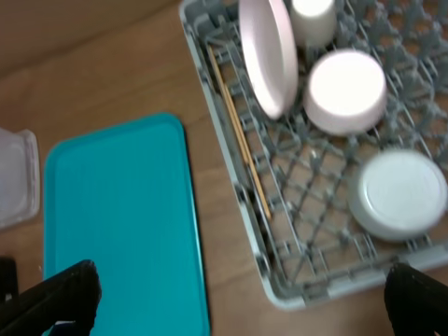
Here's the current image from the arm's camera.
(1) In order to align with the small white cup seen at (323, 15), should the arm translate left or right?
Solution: right
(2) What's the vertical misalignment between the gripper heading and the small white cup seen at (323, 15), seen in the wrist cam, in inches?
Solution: 3.5 up
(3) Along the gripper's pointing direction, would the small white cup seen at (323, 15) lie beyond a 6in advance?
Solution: Yes
